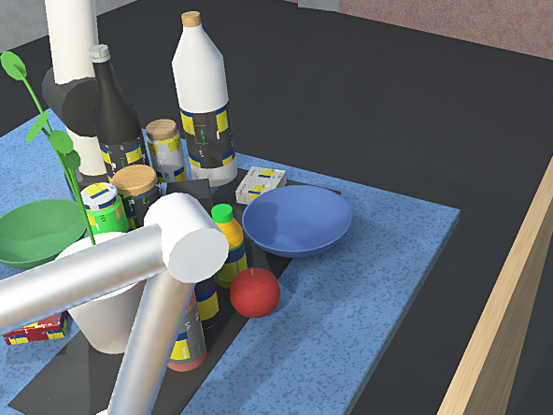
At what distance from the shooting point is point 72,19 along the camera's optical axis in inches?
40.41

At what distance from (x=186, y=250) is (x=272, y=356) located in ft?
1.344

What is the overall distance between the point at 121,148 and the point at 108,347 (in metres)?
0.349

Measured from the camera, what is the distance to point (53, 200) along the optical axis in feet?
3.637

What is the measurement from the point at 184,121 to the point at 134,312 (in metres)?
0.418

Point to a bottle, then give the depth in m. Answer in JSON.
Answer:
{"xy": [115, 118], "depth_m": 1.020}

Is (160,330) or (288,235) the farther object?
(288,235)

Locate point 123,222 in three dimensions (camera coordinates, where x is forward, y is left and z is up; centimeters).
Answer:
(96.7, 23.6, -2.4)

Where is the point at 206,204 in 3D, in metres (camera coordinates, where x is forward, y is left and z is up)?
(1.033, 0.115, 0.005)

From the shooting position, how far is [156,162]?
1.148 meters

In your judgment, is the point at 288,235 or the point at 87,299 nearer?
the point at 87,299

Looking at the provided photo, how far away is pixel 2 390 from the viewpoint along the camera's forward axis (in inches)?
32.87

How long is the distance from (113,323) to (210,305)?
0.441 ft

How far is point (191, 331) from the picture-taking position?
2.634 feet

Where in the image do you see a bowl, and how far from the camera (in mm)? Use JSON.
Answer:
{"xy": [35, 233], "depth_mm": 1100}

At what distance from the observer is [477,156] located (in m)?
2.565

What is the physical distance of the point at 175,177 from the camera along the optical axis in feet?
3.827

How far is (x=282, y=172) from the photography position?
1.161 meters

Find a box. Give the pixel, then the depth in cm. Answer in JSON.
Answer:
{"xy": [259, 183], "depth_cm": 113.7}
